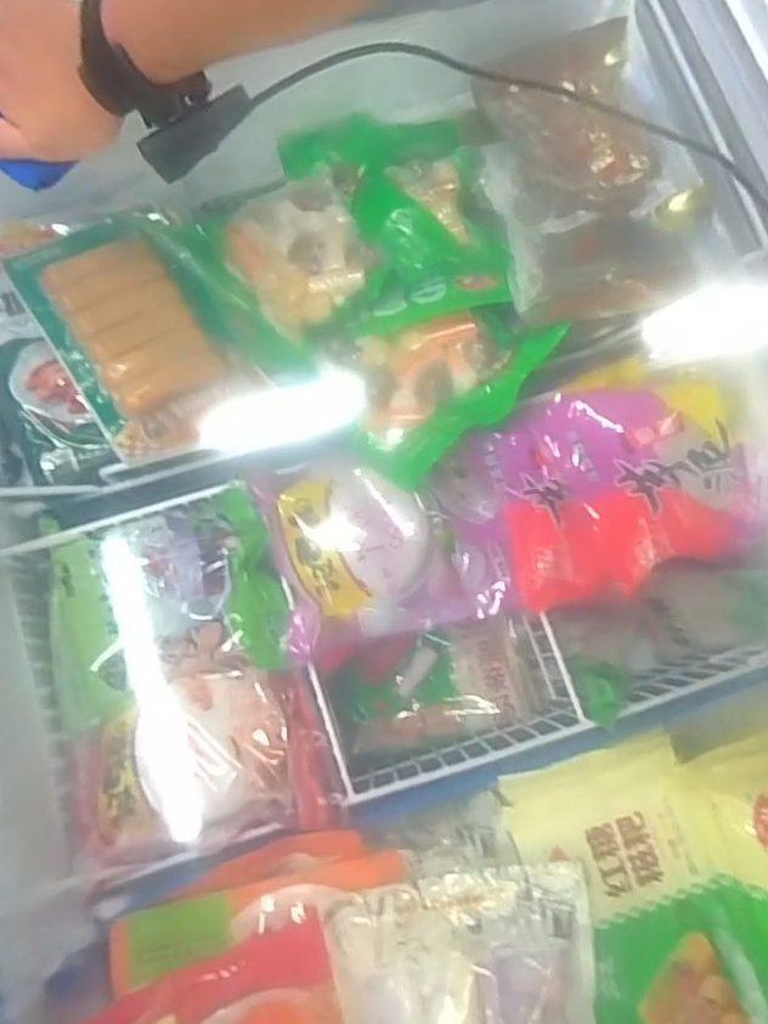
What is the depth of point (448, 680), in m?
0.625
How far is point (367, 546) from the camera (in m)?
0.537
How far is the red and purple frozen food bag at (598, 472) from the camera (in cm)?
56.8
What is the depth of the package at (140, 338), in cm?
60.7
